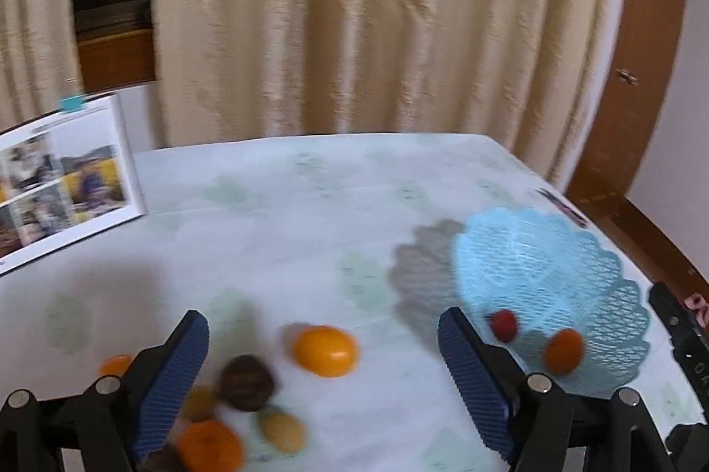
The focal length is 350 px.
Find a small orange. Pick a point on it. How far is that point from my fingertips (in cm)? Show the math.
Where the fingertips would meet: pixel (322, 310), depth ≈ 13.1 cm
Small orange: pixel (325, 350), depth ≈ 22.1 cm
Forward = object depth - fingertip depth = 22.1 - 13.1 = 9.0 cm
Right of the fingertips ≈ 0.2 cm
Down from the fingertips ≈ 5.2 cm
Distance = sqrt(forward^2 + right^2 + down^2) = sqrt(9.0^2 + 0.2^2 + 5.2^2) = 10.4 cm
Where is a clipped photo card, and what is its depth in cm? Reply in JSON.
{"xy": [52, 182], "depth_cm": 28.1}
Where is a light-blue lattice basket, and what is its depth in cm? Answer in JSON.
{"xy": [532, 264], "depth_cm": 32.1}
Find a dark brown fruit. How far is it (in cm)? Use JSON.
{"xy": [246, 386], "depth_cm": 20.3}
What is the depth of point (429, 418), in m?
0.208
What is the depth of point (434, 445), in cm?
19.1
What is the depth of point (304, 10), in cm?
60.9
